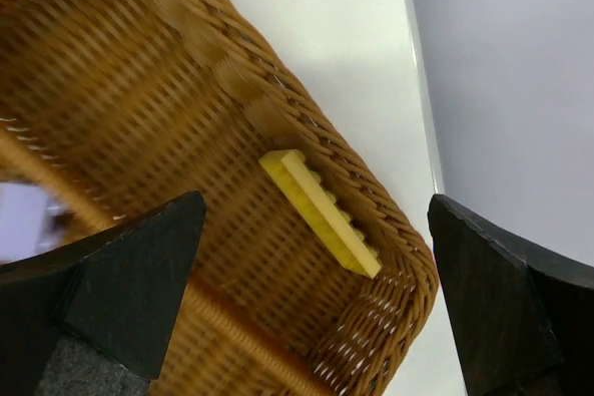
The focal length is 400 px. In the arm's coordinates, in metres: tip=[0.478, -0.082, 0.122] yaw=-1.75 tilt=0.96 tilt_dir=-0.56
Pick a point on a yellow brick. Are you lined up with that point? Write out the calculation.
Yellow brick: pixel (321, 212)
Spot straight below the gripper: (247, 183)
Offset right in the picture ≈ 0.035 m
Offset up in the picture ≈ -0.016 m
Picture right, in the arm's axes = (cos(yaw), sin(yaw)) = (cos(-1.75), sin(-1.75)) = (-0.178, -0.984)
Picture up, in the arm's axes = (-sin(yaw), cos(yaw)) = (0.984, -0.178)
Move = offset right · picture right + offset up · picture up = 0.035 · (-0.178, -0.984) + (-0.016) · (0.984, -0.178) = (-0.022, -0.032) m
New position = tip + move = (0.478, -0.082) + (-0.022, -0.032) = (0.456, -0.114) m
Length of the move = √((-0.022)² + (-0.032)²) = 0.039 m
Lined up (within 0.02 m)? 0.039 ≥ 0.02, so no
